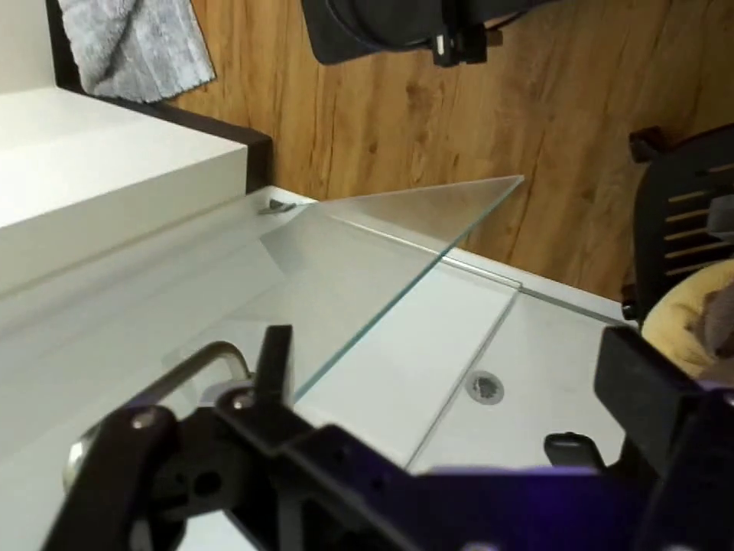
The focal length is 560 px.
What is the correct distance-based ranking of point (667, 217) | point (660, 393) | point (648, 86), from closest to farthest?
point (660, 393) → point (667, 217) → point (648, 86)

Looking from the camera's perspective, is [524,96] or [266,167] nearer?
[524,96]

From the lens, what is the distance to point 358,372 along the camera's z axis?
4.400 ft

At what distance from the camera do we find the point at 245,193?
179.4 centimetres

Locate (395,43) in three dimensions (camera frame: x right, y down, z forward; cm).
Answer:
(3.1, -25.4, 61.7)

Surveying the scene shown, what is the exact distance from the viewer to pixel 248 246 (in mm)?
1646

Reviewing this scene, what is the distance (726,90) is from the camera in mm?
1210

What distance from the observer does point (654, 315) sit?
83.6 cm

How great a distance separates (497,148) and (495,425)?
2.304ft

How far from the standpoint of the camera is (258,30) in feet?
5.48

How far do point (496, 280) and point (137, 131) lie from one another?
3.912 ft

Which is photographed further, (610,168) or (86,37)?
(86,37)

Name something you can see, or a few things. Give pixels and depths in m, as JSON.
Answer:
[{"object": "handle", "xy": [168, 386], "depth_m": 0.530}]

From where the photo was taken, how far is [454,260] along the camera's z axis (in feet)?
5.50

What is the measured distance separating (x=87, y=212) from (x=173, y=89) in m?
0.82

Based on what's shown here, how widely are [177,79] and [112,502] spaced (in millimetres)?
2029

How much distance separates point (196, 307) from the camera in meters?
1.37

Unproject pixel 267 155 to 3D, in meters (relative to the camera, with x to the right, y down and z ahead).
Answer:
(-0.326, -0.393, 1.832)
